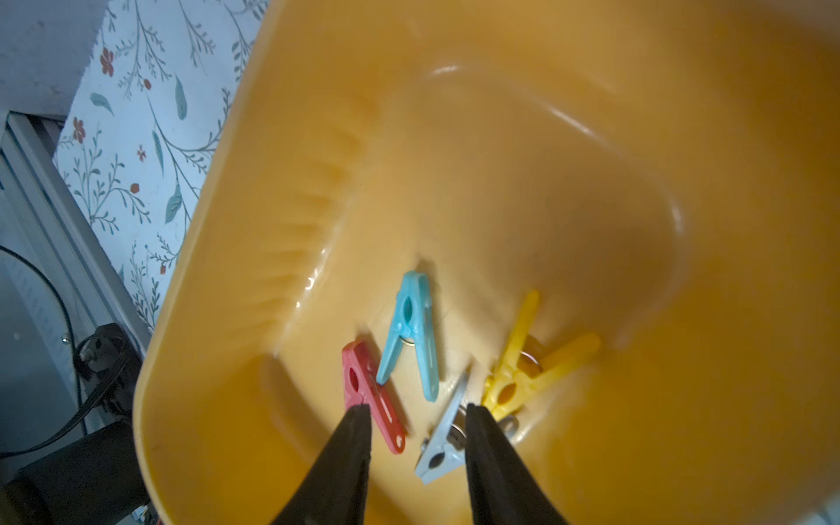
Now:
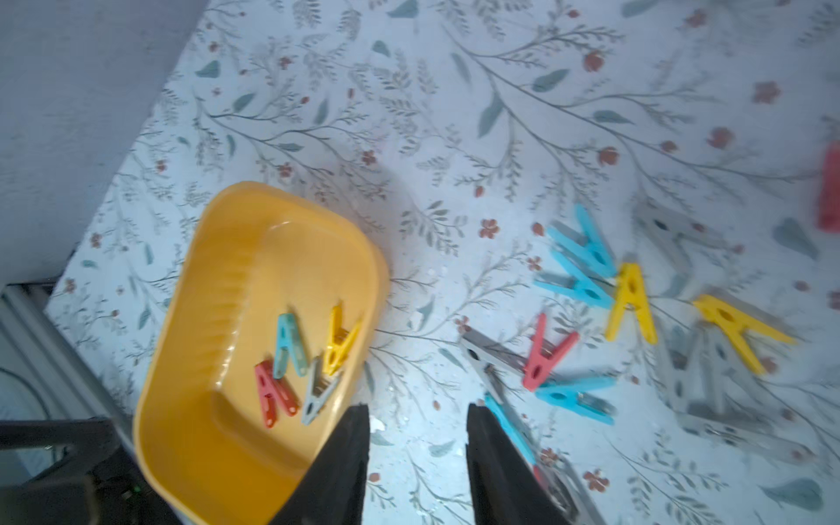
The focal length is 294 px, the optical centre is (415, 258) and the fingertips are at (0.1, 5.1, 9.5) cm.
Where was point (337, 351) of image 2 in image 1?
[521, 385]
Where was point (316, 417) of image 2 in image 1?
[445, 476]
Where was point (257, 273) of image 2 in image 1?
[365, 177]
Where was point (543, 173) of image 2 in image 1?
out of view
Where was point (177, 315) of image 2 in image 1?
[212, 229]
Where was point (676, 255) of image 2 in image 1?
out of view
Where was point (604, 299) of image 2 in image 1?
out of view
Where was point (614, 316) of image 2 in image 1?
out of view
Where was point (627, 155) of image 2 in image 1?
out of view
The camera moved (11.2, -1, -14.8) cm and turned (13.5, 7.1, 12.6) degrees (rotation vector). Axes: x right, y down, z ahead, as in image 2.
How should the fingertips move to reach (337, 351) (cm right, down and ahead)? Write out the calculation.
Same point in image 1: (521, 385)
Lens distortion: small
With the camera's turn undone = (521, 385) rotated by (-13.5, -7.1, -12.6) degrees = (527, 443)
Shift in x = 527 - 337 = 190 px
Pixels from centre = 527 - 415 = 112 px
Depth = (focal length * move right - pixels from centre * move ahead) / shift = (294 * 11.2 - 112 * (-14.8)) / 190 = (3292.8 - (-1657.6)) / 190 = 4950.4 / 190 = 26.1 cm
Right of the camera: about -7.0 cm
Down from the camera: about 7.7 cm
Offset = (right, down, depth) - fingertips = (-7.0, 7.7, 26.1) - (0.1, 5.1, 9.5) = (-7.1, 2.6, 16.6) cm
Would the fingertips close on that exact spot? no
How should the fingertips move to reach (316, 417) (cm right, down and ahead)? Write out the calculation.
Same point in image 1: (445, 476)
Lens distortion: small
With the camera's turn undone = (445, 476) rotated by (-13.5, -7.1, -12.6) degrees = (477, 591)
Shift in y = 591 - 417 = 174 px
Pixels from centre = 591 - 258 = 333 px
Depth = (focal length * move down - pixels from centre * move ahead) / shift = (294 * (-1) - 333 * (-14.8)) / 174 = (-294 - (-4928.4)) / 174 = 4634.4 / 174 = 26.6 cm
Right of the camera: about -9.1 cm
Down from the camera: about 13.4 cm
Offset = (right, down, depth) - fingertips = (-9.1, 13.4, 26.6) - (0.1, 5.1, 9.5) = (-9.2, 8.3, 17.1) cm
Would the fingertips close on that exact spot? no
